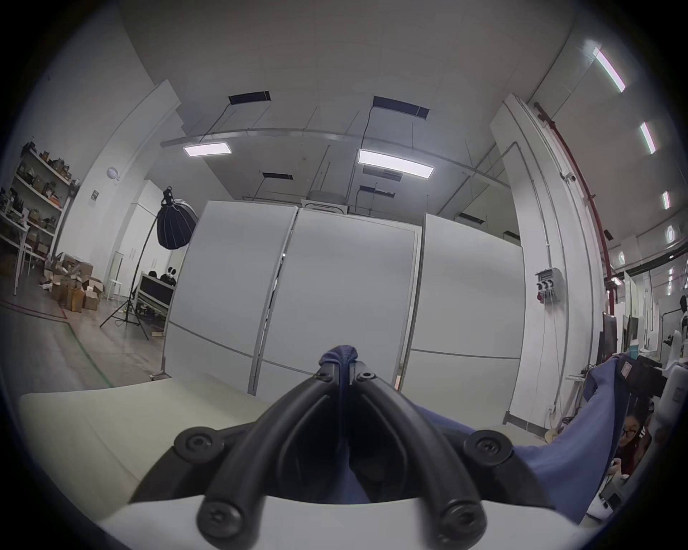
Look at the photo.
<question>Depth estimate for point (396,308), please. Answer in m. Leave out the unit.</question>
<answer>1.43</answer>
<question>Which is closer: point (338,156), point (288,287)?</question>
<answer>point (288,287)</answer>
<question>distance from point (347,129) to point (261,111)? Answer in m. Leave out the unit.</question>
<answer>2.31</answer>
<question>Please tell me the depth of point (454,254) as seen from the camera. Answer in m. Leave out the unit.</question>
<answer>1.52</answer>
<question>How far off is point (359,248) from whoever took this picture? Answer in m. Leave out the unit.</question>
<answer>1.53</answer>
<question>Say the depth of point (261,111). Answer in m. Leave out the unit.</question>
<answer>3.79</answer>
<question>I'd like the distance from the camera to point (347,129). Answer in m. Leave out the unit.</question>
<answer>4.20</answer>
